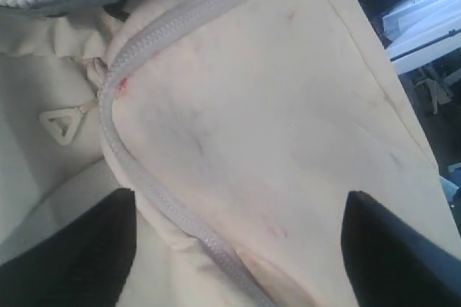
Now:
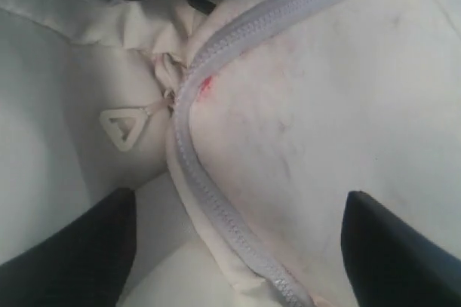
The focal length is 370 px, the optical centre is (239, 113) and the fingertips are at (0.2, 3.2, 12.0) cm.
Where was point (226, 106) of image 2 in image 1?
[142, 101]
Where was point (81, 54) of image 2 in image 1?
[17, 65]
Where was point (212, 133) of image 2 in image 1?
[132, 124]
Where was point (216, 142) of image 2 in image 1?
[137, 131]
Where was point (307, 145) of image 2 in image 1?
[220, 126]
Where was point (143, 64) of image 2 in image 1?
[76, 69]
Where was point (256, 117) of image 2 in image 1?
[170, 107]
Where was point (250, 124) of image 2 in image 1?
[165, 114]
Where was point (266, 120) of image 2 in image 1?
[180, 109]
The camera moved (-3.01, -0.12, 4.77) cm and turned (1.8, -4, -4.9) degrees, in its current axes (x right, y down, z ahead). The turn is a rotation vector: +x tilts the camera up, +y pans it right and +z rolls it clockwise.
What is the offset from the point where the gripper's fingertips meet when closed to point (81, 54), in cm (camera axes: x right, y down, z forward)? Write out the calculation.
Same point in image 1: (17, 65)
Lens distortion: too large to triangulate
Estimated depth ~ 17.9 cm
Right of the camera = (x - centre x) * depth / focal length = (81 - 239) * 17.9 / 370 = -7.6 cm
Down from the camera = (y - centre y) * depth / focal length = (54 - 113) * 17.9 / 370 = -2.9 cm
From the fingertips = (right, down, depth) - fingertips = (-7.6, -2.9, 17.9) - (0.2, 3.2, 12.0) = (-7.8, -6.1, 5.9) cm
If I closed now, would that point be between the fingertips? no
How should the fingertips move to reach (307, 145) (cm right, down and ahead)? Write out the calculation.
Same point in image 1: (220, 126)
Lens distortion: small
With the camera's turn undone = (220, 126) rotated by (-1.8, 4, 4.9) degrees = (244, 137)
Shift in x = 244 - 307 = -63 px
Pixels from centre = 244 - 239 = 5 px
Depth = (focal length * move right - pixels from centre * move ahead) / shift = (370 * (-3.01) - 5 * 4.77) / (-63) = (-1113.7 - 23.85) / (-63) = -1137.55 / (-63) = 18.1 cm
Right of the camera = (x - centre x) * depth / focal length = (307 - 239) * 18.1 / 370 = 3.3 cm
Down from the camera = (y - centre y) * depth / focal length = (145 - 113) * 18.1 / 370 = 1.6 cm
From the fingertips = (right, down, depth) - fingertips = (3.3, 1.6, 18.1) - (0.2, 3.2, 12.0) = (3.1, -1.6, 6.1) cm
If I closed now, would that point be between the fingertips? no
